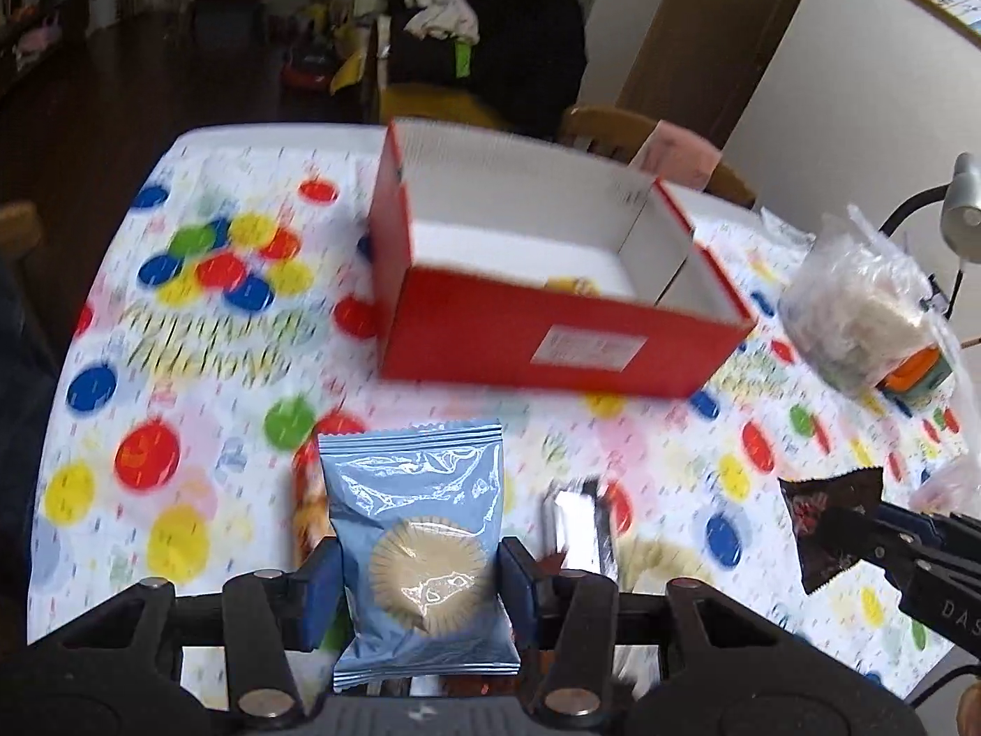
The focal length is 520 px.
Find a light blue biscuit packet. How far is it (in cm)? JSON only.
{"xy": [416, 499], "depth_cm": 15.2}
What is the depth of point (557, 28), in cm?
155.1
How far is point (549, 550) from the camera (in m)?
0.313
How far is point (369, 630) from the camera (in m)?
0.143
